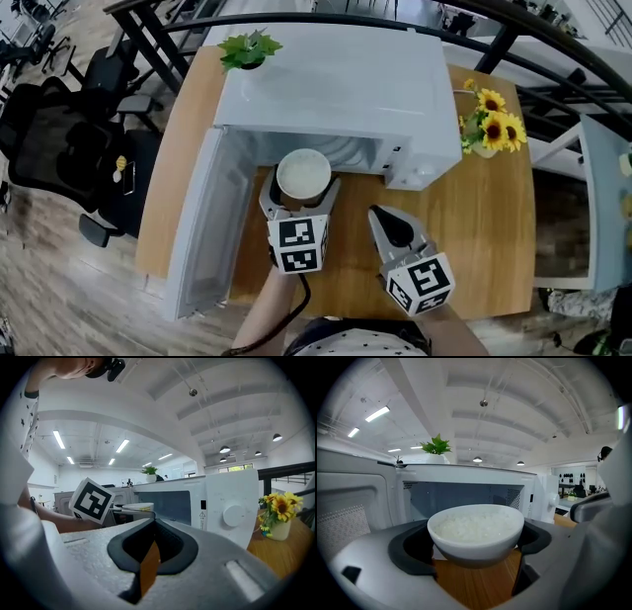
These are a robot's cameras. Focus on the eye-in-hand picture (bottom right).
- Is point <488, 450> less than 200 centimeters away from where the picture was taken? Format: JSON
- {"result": false}
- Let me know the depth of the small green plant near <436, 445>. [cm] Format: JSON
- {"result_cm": 19.4}
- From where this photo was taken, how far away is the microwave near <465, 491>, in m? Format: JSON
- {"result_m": 0.388}
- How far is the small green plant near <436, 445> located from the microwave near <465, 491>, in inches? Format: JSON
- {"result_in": 10.0}
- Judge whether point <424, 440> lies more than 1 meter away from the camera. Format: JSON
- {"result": true}
